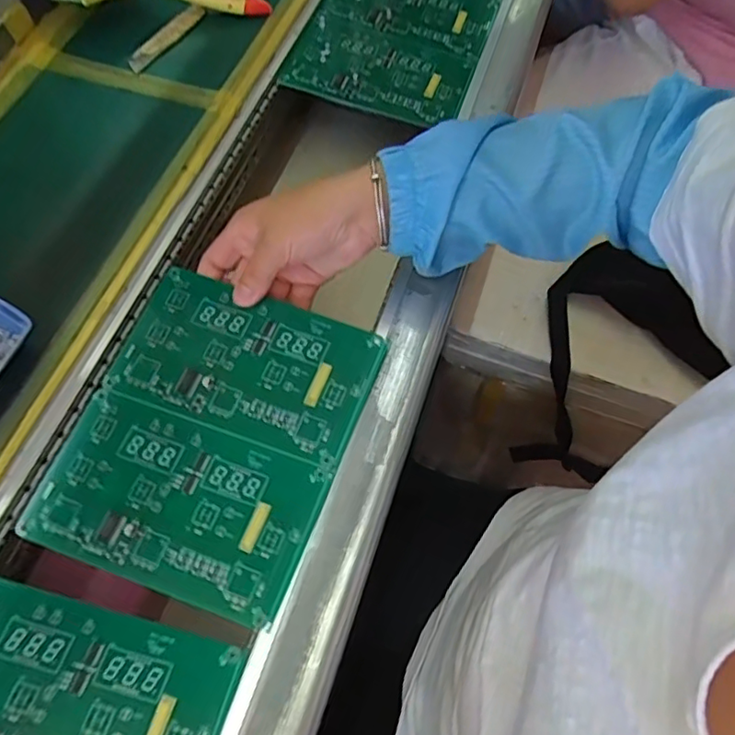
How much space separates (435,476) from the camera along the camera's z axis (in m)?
1.168

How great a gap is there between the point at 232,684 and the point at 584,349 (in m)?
0.540

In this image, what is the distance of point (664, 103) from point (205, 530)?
1.327 ft

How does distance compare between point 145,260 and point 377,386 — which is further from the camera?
point 145,260

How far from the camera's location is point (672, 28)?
3.108 feet

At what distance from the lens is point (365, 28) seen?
656mm

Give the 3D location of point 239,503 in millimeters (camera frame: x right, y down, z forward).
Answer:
(-80, 88, 376)

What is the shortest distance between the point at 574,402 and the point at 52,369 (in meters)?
0.584

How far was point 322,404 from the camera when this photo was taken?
1.323 feet

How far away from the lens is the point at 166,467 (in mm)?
390

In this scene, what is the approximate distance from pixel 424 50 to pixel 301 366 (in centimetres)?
43.3

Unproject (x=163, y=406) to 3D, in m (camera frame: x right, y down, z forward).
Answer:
(-0.138, 0.027, 0.408)

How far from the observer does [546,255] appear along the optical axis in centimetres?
44.7

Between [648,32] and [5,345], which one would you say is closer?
[5,345]

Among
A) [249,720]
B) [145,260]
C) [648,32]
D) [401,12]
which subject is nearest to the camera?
[249,720]

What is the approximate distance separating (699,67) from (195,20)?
91.5cm

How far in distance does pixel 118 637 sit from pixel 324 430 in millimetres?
169

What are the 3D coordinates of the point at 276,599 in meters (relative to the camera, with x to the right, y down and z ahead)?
(-0.054, 0.140, 0.352)

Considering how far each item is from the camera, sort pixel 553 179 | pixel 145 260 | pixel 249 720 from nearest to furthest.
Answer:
1. pixel 249 720
2. pixel 553 179
3. pixel 145 260

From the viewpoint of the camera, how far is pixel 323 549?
361 mm

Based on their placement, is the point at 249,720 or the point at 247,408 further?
the point at 247,408

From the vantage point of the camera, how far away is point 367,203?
0.401 m

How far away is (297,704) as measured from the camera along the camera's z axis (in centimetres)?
32.3
